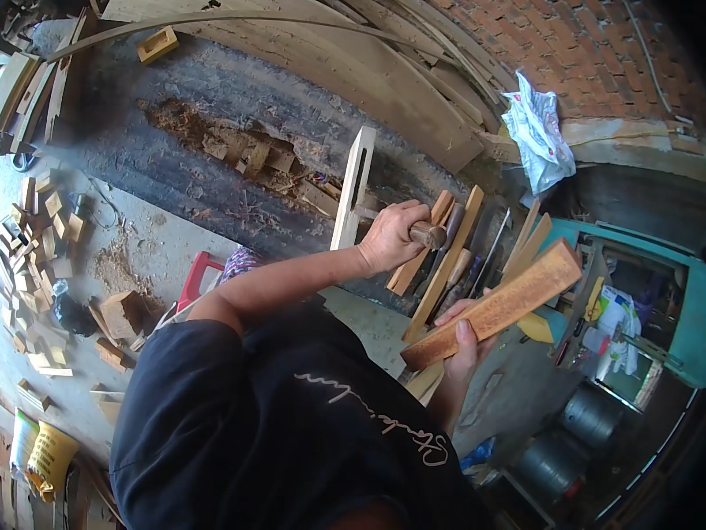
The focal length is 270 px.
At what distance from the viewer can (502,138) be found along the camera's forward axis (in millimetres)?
1102

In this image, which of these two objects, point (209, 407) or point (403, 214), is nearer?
point (209, 407)

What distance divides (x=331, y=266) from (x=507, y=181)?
5.259 feet

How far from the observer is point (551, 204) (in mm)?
1733

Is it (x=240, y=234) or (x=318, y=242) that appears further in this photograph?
(x=318, y=242)

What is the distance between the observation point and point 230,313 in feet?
0.90

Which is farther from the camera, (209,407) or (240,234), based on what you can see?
(240,234)

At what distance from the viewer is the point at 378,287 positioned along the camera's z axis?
65.4 centimetres

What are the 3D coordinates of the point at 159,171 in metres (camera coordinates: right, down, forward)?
(-0.392, -0.196, 0.430)

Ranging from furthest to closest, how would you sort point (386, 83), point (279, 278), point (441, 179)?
point (386, 83) > point (441, 179) > point (279, 278)

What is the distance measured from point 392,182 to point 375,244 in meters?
0.30

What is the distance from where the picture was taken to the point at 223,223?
502 millimetres

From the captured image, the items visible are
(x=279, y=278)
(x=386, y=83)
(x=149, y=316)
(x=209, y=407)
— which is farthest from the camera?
(x=149, y=316)

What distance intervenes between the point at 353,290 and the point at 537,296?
445 millimetres

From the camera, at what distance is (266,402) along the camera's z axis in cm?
17.5

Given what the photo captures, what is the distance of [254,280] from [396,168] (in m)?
0.45

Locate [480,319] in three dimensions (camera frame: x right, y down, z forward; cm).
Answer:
(15.1, 6.3, 29.1)

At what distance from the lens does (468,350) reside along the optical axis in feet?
0.96

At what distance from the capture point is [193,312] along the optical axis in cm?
25.8

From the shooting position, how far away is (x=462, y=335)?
0.975 feet

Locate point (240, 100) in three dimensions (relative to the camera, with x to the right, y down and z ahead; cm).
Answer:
(-22.7, -34.7, 45.6)

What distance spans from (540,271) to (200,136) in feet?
2.12

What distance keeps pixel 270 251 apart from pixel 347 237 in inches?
6.52
